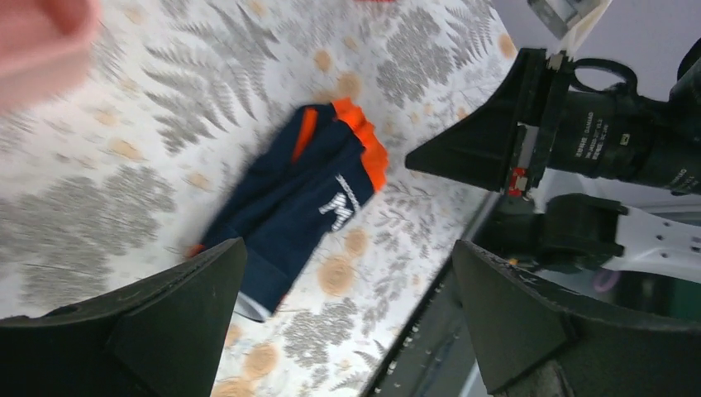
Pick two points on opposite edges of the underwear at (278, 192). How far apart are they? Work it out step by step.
True span ≈ 8.9 cm
Edge pixels: (249, 168), (325, 233)
Span in the image = √((325 − 249)² + (233 − 168)²) = 100 px
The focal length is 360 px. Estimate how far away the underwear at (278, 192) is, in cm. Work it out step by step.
Distance = focal length × true span / span in the image = 360 × 8.9 / 100 = 32.0 cm
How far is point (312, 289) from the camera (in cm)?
35.3
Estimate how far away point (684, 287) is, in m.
0.60
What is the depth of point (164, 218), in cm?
28.7
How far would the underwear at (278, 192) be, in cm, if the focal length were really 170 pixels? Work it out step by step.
Distance = focal length × true span / span in the image = 170 × 8.9 / 100 = 15.1 cm
